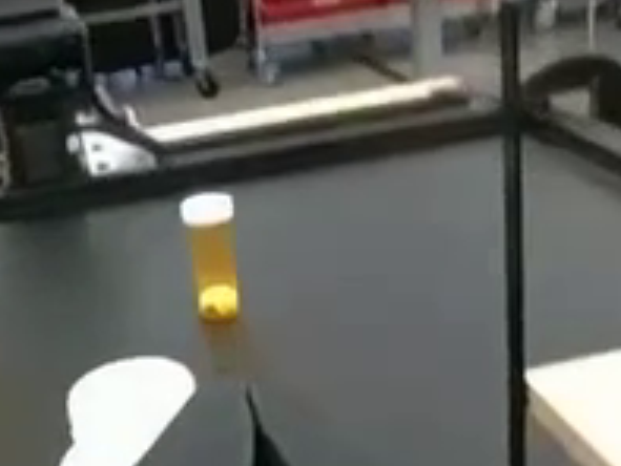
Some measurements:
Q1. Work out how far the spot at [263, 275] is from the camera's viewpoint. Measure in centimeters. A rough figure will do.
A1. 59 centimeters

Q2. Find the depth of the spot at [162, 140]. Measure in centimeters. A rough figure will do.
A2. 79 centimeters

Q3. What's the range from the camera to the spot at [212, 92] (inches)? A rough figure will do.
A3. 172 inches

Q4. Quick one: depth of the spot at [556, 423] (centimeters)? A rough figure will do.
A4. 35 centimeters

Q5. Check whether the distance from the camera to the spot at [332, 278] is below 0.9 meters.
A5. yes

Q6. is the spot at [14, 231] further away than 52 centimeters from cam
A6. yes

